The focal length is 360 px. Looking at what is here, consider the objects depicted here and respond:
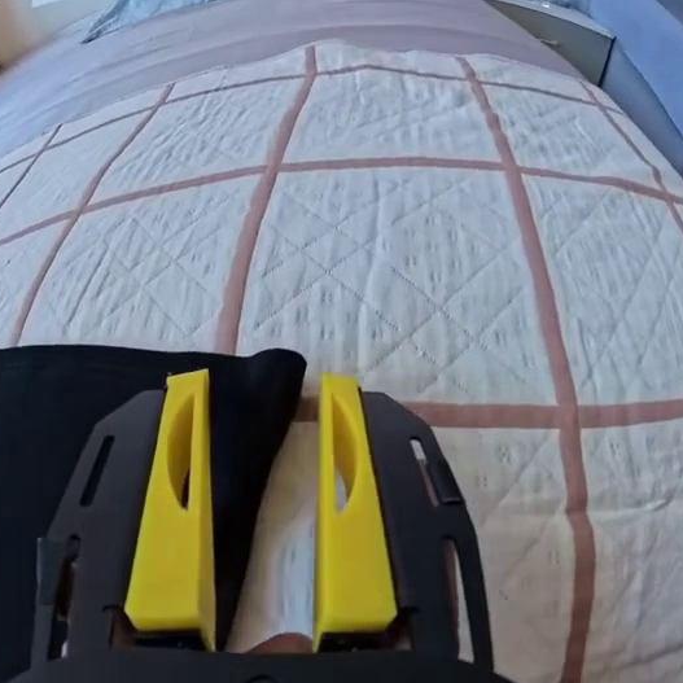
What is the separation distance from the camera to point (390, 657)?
0.04m

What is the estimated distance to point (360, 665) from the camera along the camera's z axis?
0.131ft

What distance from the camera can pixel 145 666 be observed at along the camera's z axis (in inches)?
1.30

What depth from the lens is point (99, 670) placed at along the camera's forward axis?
30mm

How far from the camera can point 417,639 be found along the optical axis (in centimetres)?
5.1

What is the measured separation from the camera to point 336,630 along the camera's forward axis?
0.05 m
